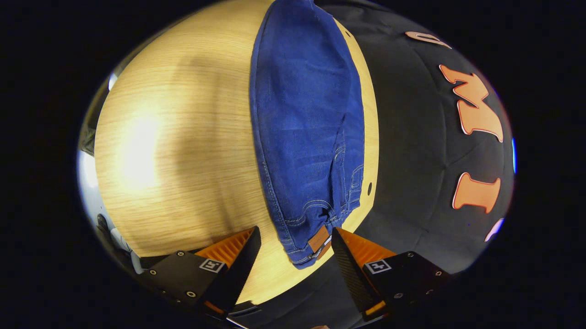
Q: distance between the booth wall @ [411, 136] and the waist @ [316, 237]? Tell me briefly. approx 60.1 cm
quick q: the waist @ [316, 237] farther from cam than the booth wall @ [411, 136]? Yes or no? no
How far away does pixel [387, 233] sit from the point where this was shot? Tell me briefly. The camera is 55.1 cm from pixel [387, 233].
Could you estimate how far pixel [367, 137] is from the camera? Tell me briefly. The camera is 39.6 cm from pixel [367, 137].
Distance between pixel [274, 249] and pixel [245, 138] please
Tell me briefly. About 15.3 cm.
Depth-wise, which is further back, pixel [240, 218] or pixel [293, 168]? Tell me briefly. Pixel [293, 168] is further away.
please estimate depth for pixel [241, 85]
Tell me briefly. 10.7 cm from the camera.
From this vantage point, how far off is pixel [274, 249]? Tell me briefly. 16.0 cm.
